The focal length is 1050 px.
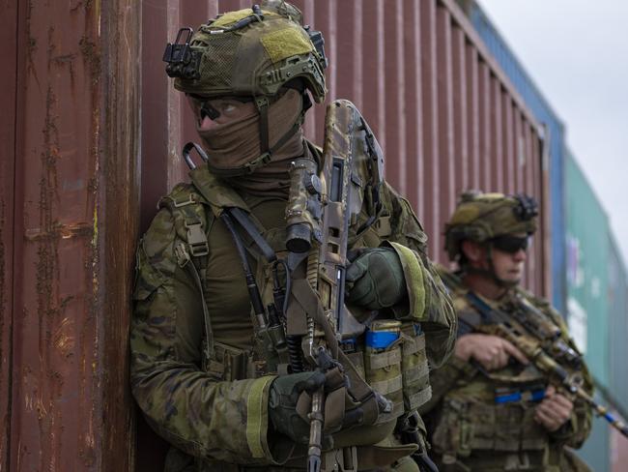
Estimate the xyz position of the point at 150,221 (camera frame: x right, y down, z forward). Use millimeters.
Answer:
(-454, -39, 2904)

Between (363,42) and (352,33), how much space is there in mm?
217

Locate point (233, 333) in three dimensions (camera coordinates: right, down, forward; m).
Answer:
(-0.21, 0.25, 2.67)

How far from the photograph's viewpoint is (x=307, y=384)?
2.31 m

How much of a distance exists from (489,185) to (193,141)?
15.0ft

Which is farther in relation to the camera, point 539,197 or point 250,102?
point 539,197

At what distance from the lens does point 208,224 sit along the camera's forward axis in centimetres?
267

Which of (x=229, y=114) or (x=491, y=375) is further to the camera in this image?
(x=491, y=375)

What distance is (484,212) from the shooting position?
15.8ft

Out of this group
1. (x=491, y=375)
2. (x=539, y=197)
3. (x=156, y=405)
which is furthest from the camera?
(x=539, y=197)

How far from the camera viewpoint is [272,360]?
2.56 meters

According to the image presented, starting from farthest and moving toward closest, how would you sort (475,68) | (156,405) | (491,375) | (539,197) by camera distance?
1. (539,197)
2. (475,68)
3. (491,375)
4. (156,405)

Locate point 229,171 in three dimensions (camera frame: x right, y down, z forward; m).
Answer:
(-0.21, -0.16, 2.62)

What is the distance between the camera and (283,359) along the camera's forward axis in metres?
2.54

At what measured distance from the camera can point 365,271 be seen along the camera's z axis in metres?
2.66

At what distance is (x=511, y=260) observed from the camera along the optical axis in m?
4.77

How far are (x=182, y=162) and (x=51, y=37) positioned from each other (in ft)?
1.90

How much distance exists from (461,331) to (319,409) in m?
2.49

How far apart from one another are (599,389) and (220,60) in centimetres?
1361

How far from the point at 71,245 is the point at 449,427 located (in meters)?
2.32

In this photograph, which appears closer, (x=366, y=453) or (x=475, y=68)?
(x=366, y=453)

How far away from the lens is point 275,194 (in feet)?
9.02

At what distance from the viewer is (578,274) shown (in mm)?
12750
